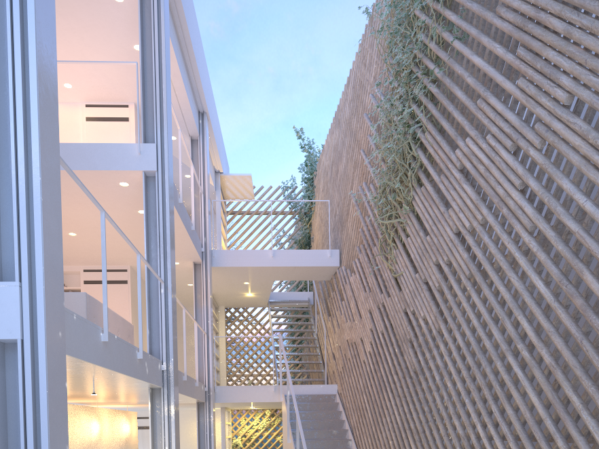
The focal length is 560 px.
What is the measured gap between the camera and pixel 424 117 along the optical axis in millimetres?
3519

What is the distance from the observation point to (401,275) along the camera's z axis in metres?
3.67

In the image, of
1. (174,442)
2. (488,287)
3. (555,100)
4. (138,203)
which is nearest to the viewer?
(555,100)

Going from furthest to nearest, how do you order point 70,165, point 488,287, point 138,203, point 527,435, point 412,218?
1. point 138,203
2. point 70,165
3. point 412,218
4. point 488,287
5. point 527,435

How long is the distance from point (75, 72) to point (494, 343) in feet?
13.2

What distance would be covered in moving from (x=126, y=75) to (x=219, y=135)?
1955 millimetres

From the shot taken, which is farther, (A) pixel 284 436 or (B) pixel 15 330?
(A) pixel 284 436

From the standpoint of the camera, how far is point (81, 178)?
12.9ft

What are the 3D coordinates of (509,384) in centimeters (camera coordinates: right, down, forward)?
(83, 60, 214)

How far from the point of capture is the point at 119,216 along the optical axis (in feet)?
14.8

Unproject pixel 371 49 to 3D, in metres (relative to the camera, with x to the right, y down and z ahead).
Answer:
(0.56, -1.24, 5.10)

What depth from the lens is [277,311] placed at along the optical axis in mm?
7525

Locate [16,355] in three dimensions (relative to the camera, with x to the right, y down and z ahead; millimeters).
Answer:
(-854, 376, 1685)

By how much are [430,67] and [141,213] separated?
7.25 feet

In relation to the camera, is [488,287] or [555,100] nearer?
[555,100]

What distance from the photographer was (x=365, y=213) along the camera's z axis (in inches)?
197

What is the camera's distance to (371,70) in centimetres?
507

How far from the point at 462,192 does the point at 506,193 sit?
0.44 metres

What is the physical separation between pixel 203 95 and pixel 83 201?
1926 mm

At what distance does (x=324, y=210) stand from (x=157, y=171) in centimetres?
327

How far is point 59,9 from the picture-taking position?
4.49 metres

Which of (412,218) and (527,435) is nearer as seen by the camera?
(527,435)

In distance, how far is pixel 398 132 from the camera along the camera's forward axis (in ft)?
12.0
